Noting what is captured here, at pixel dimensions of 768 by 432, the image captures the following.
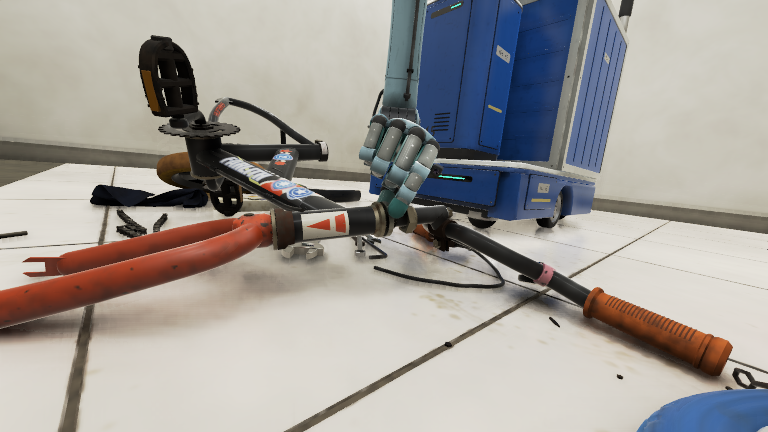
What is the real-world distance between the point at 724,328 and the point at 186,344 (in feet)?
1.667

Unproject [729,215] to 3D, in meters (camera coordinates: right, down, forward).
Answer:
(1.974, -0.003, 1.649)

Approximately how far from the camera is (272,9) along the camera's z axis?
6.828 ft

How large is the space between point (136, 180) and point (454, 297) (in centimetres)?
129.9

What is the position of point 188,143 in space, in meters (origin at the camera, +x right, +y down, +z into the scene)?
(-0.298, -0.111, 0.440)

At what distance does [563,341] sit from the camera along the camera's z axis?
24.7cm

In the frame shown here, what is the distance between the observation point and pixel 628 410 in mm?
175

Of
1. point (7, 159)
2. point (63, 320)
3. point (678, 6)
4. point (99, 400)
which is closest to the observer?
point (99, 400)

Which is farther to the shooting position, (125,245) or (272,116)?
(272,116)

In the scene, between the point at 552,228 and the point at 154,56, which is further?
the point at 552,228

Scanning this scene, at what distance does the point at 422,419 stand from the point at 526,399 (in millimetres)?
70

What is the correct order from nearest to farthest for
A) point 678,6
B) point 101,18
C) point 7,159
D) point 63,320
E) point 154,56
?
point 63,320
point 154,56
point 7,159
point 101,18
point 678,6

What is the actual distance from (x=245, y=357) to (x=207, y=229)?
0.548ft

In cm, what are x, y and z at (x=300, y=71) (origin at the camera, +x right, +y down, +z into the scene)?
(-66.4, -114.9, 229.5)

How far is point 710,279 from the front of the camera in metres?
0.500

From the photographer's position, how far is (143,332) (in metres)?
0.203

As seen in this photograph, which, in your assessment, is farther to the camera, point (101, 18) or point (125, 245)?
point (101, 18)

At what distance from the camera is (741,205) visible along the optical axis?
5.322 feet

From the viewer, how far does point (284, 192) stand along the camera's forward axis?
0.345 m

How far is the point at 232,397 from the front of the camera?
15.6 cm

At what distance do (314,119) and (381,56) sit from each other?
977mm

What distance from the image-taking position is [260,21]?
2.044m

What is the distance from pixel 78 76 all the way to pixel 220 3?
91.6 cm
